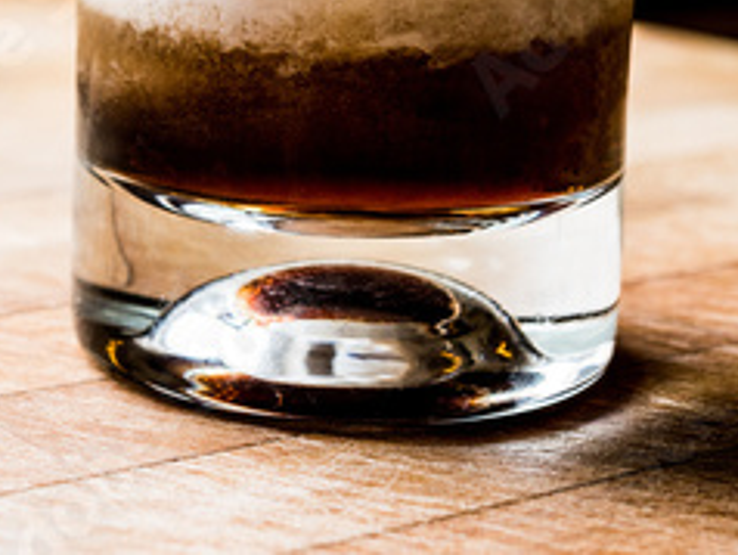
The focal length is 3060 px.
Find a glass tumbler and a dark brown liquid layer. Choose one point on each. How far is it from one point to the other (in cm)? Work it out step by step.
Glass tumbler: pixel (355, 48), depth ≈ 40.4 cm
Dark brown liquid layer: pixel (355, 122), depth ≈ 40.4 cm
Gap in the image plane ≈ 1.0 cm
Depth gap = 40.4 - 40.4 = 0.0 cm
Total distance = √(gap in the image plane² + depth gap²) = √(1.0² + 0.0²) = 1.0 cm
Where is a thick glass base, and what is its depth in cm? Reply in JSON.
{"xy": [348, 302], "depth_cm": 41.2}
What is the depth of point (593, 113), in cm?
41.7
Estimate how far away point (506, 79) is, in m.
0.406
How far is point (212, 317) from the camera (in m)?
0.420
